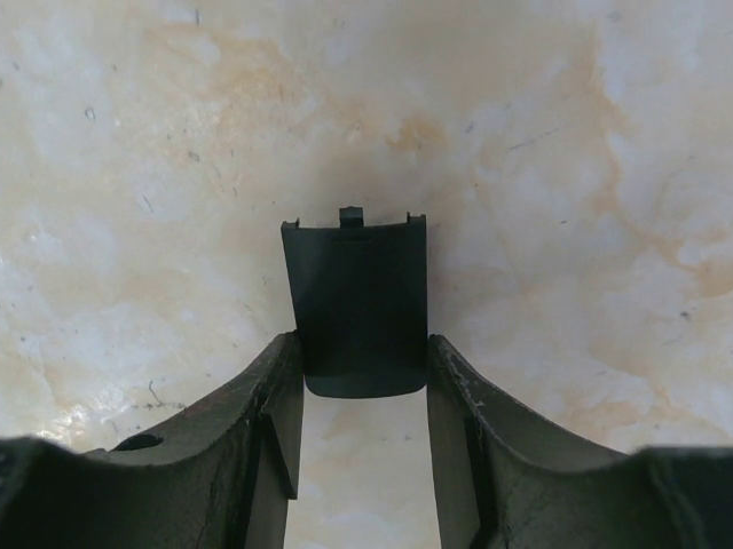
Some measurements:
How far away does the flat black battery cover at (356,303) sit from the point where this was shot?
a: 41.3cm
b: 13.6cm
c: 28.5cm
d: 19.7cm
b
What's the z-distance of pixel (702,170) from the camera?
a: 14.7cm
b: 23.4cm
a
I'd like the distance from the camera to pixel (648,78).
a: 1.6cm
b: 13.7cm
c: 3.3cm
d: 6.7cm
b
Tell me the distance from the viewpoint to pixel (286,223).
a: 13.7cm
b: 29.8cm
a
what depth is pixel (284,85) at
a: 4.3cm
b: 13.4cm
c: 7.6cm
b
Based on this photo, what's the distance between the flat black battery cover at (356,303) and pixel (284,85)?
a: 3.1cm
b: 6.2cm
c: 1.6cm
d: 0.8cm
b
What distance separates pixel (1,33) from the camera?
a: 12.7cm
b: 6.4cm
a
